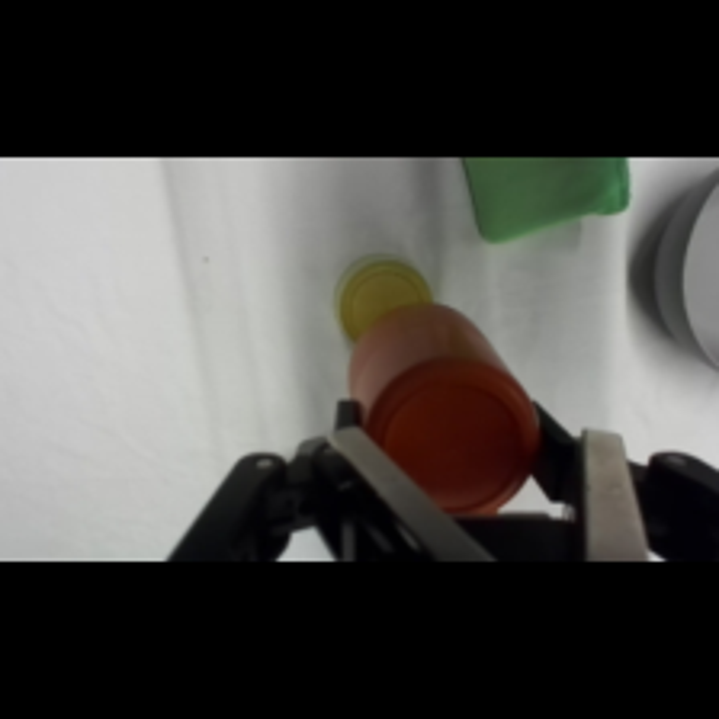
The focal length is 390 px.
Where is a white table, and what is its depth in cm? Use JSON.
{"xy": [146, 354], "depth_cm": 32.6}
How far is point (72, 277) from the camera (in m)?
0.316
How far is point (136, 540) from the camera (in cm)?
35.6
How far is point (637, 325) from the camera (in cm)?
31.2
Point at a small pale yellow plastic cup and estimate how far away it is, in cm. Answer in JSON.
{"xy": [383, 293], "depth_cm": 22.6}
